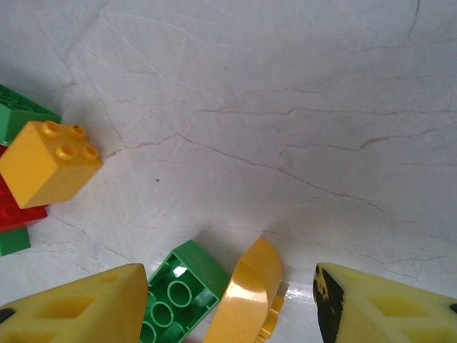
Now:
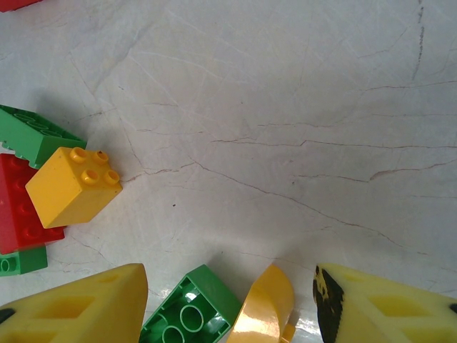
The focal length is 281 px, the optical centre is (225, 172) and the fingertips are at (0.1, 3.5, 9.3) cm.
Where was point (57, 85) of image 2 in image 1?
[24, 53]
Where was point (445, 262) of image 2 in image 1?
[433, 230]
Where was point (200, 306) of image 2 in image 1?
[187, 281]
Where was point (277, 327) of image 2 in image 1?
[265, 301]
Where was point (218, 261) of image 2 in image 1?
[205, 236]
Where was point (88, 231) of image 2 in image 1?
[69, 210]
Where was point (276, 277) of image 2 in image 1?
[264, 250]
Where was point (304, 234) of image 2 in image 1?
[292, 206]
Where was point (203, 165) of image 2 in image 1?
[187, 137]
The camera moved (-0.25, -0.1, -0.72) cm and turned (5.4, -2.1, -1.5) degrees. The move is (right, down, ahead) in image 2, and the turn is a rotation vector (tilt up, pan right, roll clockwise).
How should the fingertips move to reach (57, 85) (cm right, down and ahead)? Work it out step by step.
Same point in image 1: (24, 53)
Lens distortion: small
Corrected for the turn = (24, 53) rotated by (-5.4, 2.1, 1.5) degrees = (48, 81)
Shift in x = 48 - 57 = -9 px, too small to triangulate
Depth ≈ 21.0 cm
Right of the camera ≈ -12.7 cm
Down from the camera ≈ -6.6 cm
Offset = (right, down, depth) - fingertips = (-12.7, -6.6, 21.0) - (0.1, 3.5, 9.3) = (-12.8, -10.1, 11.7) cm
Between the fingers? no
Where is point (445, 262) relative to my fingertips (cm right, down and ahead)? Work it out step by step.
Same point in image 1: (433, 230)
Lens distortion: small
Corrected for the turn = (433, 230) rotated by (-5.4, 2.1, 1.5) degrees = (453, 266)
Shift in x = 453 - 445 = 8 px, too small to triangulate
Depth ≈ 11.4 cm
Right of the camera = (x - centre x) × depth / focal length = (445 - 225) × 11.4 / 281 = 8.9 cm
Down from the camera = (y - centre y) × depth / focal length = (262 - 172) × 11.4 / 281 = 3.7 cm
Offset = (right, down, depth) - fingertips = (8.9, 3.7, 11.4) - (0.1, 3.5, 9.3) = (8.8, 0.2, 2.1) cm
Between the fingers? no
